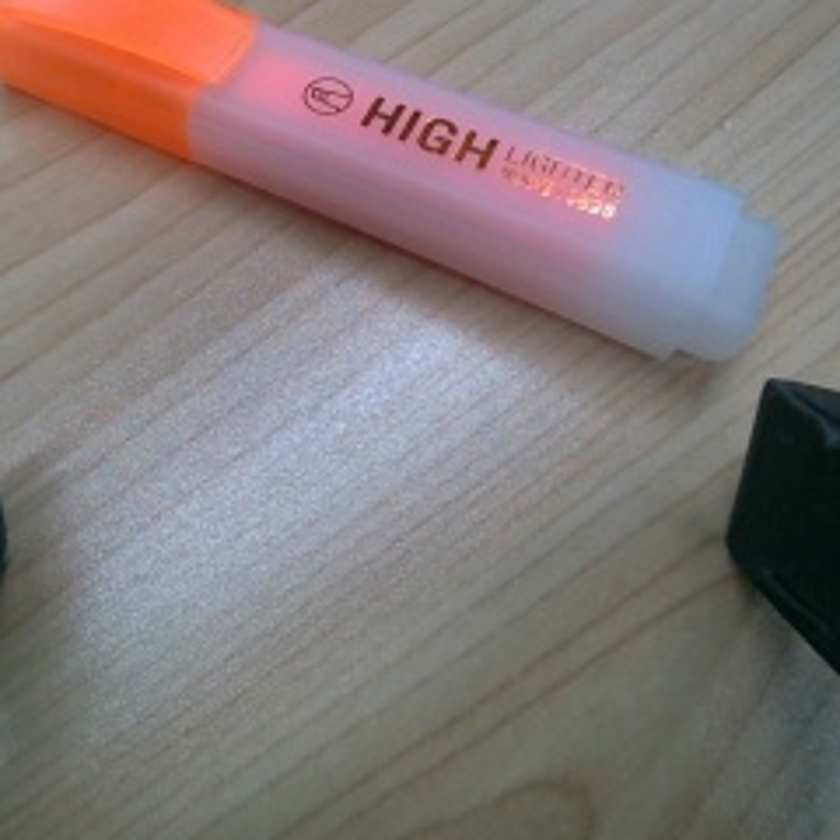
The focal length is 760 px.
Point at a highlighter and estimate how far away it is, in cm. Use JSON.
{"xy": [600, 236], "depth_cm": 9.7}
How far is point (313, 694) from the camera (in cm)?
8.9
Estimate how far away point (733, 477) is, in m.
0.10
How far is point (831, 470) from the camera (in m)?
0.07
